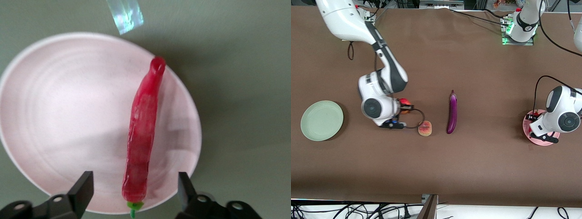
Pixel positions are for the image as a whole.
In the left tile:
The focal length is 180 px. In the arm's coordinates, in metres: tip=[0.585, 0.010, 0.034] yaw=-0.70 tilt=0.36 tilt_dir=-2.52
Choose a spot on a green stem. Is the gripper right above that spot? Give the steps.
Green stem: at (135, 205)
Spot straight below the gripper: (137, 168)
Error right in the image ≈ -0.005 m
Error up in the image ≈ -0.051 m
Image right, in the arm's axes = (cos(yaw), sin(yaw)) = (cos(-0.70), sin(-0.70)) = (0.765, -0.644)
Image up, in the arm's axes = (-sin(yaw), cos(yaw)) = (0.644, 0.765)
Move = error right · image right + error up · image up = -0.005 · (0.765, -0.644) + (-0.051) · (0.644, 0.765) = (-0.037, -0.036) m
New position = tip + move = (0.585, 0.010) + (-0.037, -0.036) = (0.548, -0.026) m
Distance to move = √((-0.037)² + (-0.036)²) = 0.052 m
Lined up (within 0.02 m)? 0.052 ≥ 0.02, so no
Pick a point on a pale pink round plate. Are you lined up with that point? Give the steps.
Pale pink round plate: at (54, 114)
Spot straight below the gripper: (137, 168)
Error right in the image ≈ -0.087 m
Error up in the image ≈ 0.049 m
Image right, in the arm's axes = (cos(yaw), sin(yaw)) = (cos(-0.70), sin(-0.70)) = (0.765, -0.644)
Image up, in the arm's axes = (-sin(yaw), cos(yaw)) = (0.644, 0.765)
Move = error right · image right + error up · image up = -0.087 · (0.765, -0.644) + 0.049 · (0.644, 0.765) = (-0.035, 0.094) m
New position = tip + move = (0.585, 0.010) + (-0.035, 0.094) = (0.550, 0.104) m
Distance to move = √((-0.035)² + 0.094²) = 0.100 m
Lined up (within 0.02 m)? 0.100 ≥ 0.02, so no
